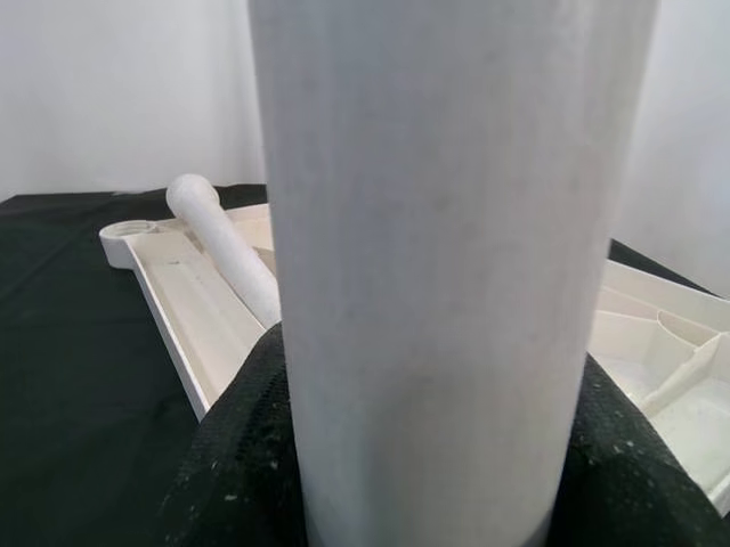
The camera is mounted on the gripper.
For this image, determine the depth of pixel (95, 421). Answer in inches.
10.0 in

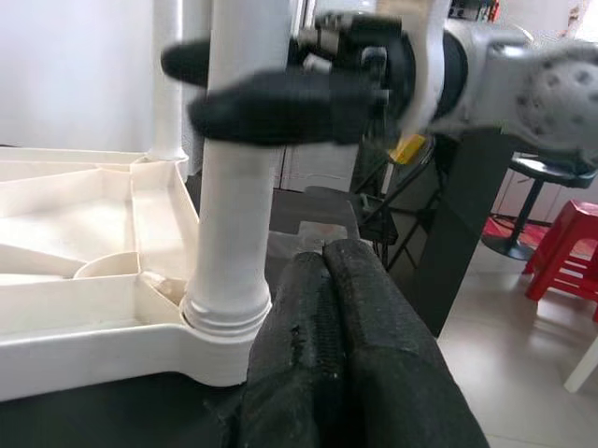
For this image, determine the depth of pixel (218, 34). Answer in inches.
7.8 in

